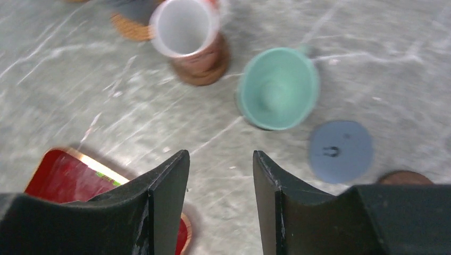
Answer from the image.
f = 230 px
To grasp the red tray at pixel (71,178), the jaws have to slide left.
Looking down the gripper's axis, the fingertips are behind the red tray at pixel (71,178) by 7.6 cm.
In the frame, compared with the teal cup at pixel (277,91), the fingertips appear lower.
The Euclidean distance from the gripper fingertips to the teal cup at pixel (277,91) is 19.3 cm.
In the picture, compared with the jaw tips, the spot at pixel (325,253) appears lower.
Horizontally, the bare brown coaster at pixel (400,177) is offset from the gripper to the right.
